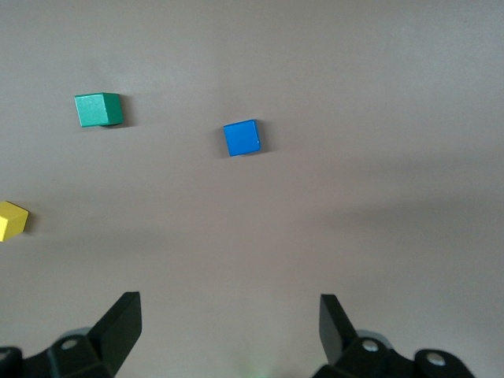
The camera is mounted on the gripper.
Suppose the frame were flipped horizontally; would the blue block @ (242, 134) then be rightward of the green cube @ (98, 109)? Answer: no
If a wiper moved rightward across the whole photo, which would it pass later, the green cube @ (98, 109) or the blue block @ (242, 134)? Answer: the blue block
